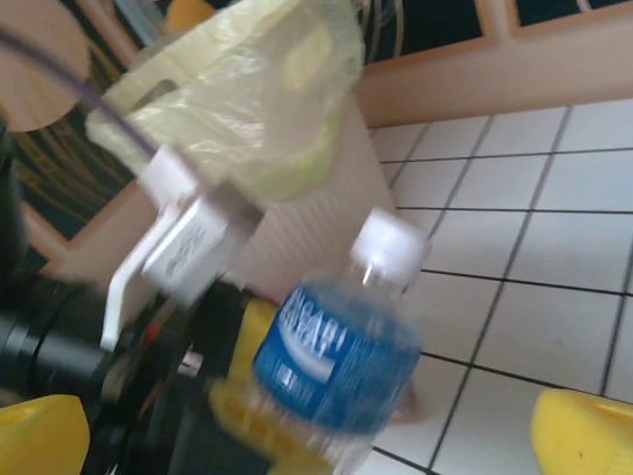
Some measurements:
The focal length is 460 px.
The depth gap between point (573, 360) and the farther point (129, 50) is 48.4 cm.
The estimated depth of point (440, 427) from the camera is 38.0 cm.
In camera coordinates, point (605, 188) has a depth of 48.4 cm.
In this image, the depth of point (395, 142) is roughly 73.8 cm.
